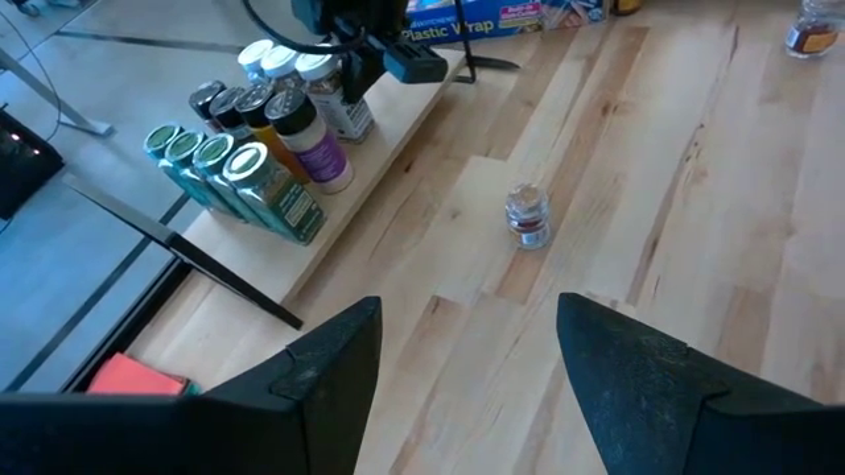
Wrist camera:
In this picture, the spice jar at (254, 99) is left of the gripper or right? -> Left.
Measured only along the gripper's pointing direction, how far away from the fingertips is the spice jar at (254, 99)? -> 34.9cm.
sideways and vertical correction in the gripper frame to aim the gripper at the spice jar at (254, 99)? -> Left 18.2cm, then up 4.3cm.
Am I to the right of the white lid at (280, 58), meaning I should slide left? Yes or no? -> Yes.
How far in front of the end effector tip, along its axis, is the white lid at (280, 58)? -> 40.6cm.
